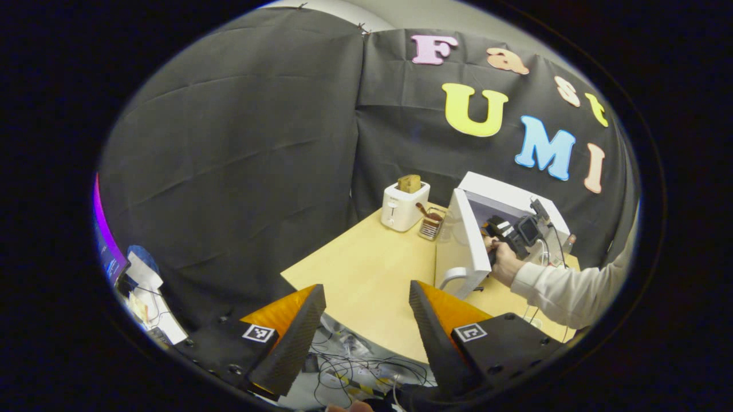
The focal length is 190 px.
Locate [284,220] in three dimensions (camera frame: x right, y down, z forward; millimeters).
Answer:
(-407, 61, 838)

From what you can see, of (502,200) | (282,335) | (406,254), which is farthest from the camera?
(406,254)

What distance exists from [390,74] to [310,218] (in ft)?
3.607

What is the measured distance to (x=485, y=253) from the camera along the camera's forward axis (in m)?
0.264

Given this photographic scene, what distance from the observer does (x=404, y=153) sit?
3.237 feet

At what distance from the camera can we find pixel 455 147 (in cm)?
84.3

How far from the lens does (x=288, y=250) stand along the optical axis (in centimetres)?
90.3

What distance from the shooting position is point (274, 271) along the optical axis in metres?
0.856

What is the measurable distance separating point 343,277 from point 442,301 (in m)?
0.454

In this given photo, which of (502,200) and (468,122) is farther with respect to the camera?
(468,122)

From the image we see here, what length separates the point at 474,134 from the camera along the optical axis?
0.762 meters

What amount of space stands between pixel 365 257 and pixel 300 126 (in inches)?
27.73

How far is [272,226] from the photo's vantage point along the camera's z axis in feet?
2.587

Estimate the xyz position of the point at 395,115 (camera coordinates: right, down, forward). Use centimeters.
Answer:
(16.4, -60.9, 90.8)

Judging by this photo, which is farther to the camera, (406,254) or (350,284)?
(406,254)

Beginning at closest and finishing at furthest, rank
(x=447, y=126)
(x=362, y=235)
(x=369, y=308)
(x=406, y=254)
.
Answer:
1. (x=369, y=308)
2. (x=406, y=254)
3. (x=362, y=235)
4. (x=447, y=126)

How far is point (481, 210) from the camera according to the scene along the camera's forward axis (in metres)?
0.500

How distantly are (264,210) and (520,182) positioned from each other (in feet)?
4.277

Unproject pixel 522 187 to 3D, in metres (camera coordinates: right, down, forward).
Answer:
(0.848, -0.132, 0.721)

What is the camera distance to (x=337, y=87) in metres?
0.781

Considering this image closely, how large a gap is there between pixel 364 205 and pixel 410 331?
97.8cm

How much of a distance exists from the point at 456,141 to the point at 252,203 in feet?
3.453

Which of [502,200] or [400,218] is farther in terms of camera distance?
[400,218]
